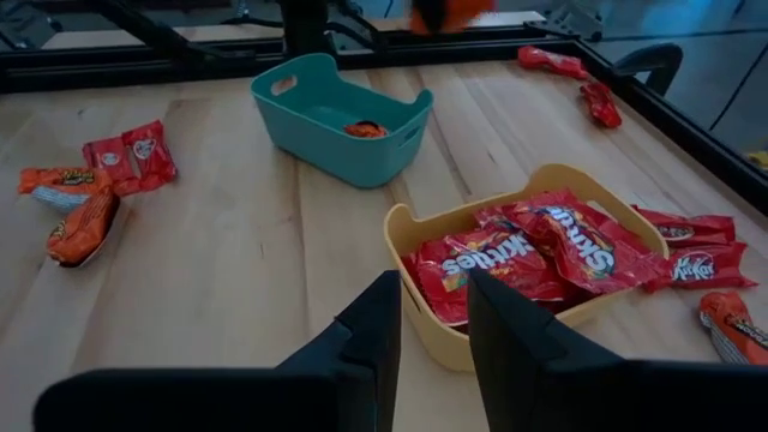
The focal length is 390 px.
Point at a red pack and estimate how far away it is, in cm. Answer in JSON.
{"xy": [534, 59], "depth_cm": 51.3}
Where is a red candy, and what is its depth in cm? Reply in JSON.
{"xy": [145, 138], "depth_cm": 35.1}
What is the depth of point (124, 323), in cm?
24.6
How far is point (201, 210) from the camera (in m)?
0.32
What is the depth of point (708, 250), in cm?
28.0
